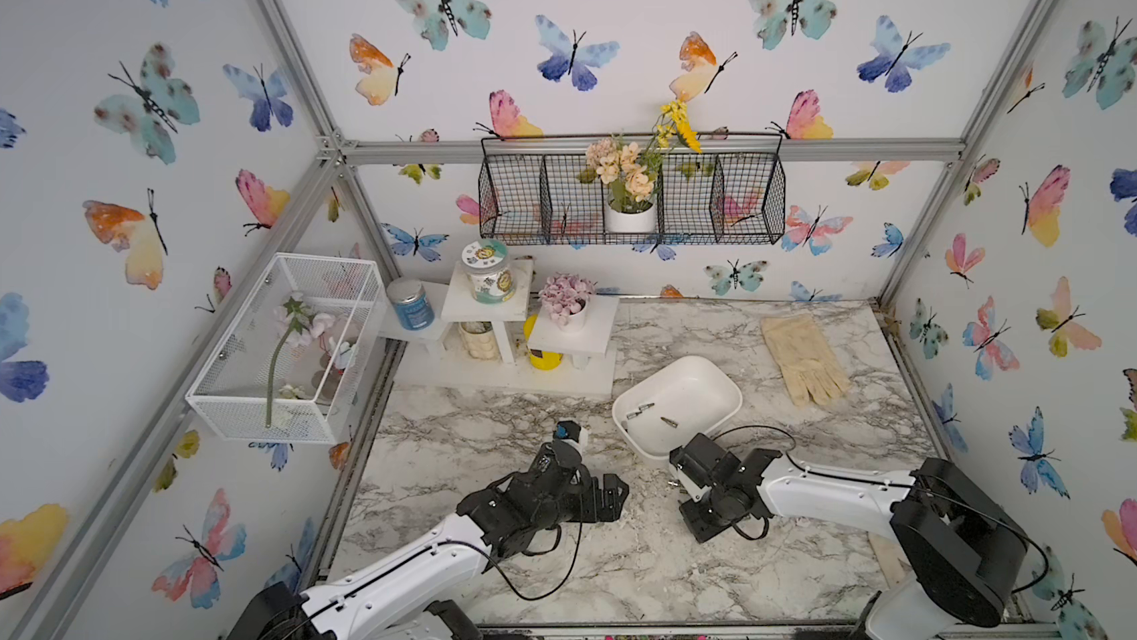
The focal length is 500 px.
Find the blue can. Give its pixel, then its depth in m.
(413, 310), 0.922 m
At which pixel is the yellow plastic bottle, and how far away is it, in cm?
(543, 361), 105.5 cm
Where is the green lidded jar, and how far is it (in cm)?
(491, 279), 86.6 cm
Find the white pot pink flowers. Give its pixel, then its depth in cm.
(565, 296), 88.6 cm
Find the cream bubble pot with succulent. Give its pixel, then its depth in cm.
(478, 335), 104.7 cm
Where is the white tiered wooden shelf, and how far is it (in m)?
(512, 347), 1.070 m
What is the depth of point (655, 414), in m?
1.033
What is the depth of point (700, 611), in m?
0.803
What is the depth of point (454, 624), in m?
0.656
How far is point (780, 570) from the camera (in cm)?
84.7
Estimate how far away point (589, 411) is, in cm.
103.6
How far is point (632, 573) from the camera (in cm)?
83.8
